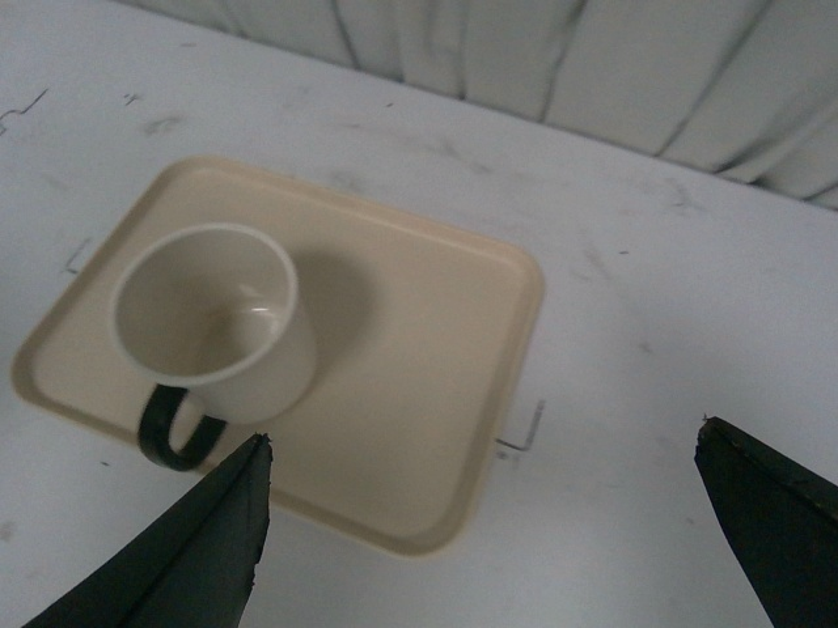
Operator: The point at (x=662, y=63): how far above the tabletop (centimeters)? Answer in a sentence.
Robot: The point at (x=662, y=63) is 9.0 cm above the tabletop.
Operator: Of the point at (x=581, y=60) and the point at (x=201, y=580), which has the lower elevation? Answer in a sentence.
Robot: The one that's lower is the point at (x=581, y=60).
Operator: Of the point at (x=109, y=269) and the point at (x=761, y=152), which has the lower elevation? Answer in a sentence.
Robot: Of the point at (x=109, y=269) and the point at (x=761, y=152), the point at (x=109, y=269) is lower.
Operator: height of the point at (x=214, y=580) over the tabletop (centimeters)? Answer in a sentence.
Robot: Relative to the tabletop, the height of the point at (x=214, y=580) is 23.1 cm.
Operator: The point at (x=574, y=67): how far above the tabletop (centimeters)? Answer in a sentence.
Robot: Measured up from the tabletop, the point at (x=574, y=67) is at 7.1 cm.
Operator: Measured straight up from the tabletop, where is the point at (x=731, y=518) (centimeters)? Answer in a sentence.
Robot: Relative to the tabletop, the height of the point at (x=731, y=518) is 22.3 cm.
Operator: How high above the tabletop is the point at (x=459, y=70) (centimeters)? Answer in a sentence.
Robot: Relative to the tabletop, the height of the point at (x=459, y=70) is 3.6 cm.
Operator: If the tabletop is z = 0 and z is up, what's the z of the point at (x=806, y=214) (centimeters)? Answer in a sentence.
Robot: Measured up from the tabletop, the point at (x=806, y=214) is at 0.0 cm.
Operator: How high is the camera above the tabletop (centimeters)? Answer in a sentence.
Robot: The lens's height over the tabletop is 31.9 cm.
